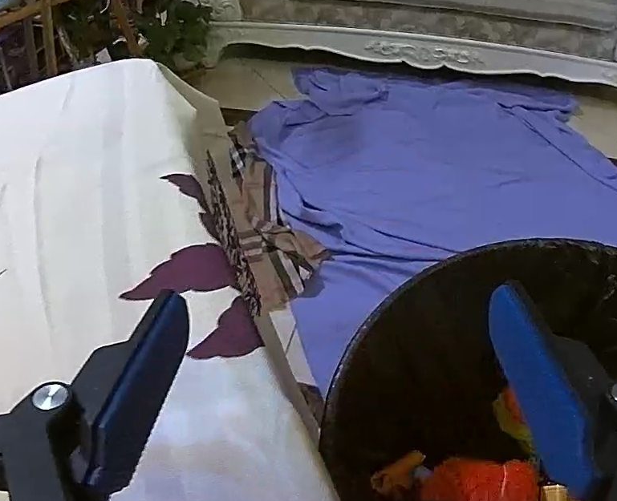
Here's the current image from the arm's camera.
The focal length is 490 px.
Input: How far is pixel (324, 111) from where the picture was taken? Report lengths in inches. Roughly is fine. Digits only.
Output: 57
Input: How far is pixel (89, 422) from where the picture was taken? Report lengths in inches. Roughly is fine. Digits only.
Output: 3
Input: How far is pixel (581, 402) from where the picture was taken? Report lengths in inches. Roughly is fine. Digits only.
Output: 3
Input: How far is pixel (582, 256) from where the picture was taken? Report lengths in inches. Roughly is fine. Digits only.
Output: 12
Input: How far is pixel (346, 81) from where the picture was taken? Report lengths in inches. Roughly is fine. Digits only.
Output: 61
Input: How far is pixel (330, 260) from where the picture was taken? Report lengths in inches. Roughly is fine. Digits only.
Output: 41
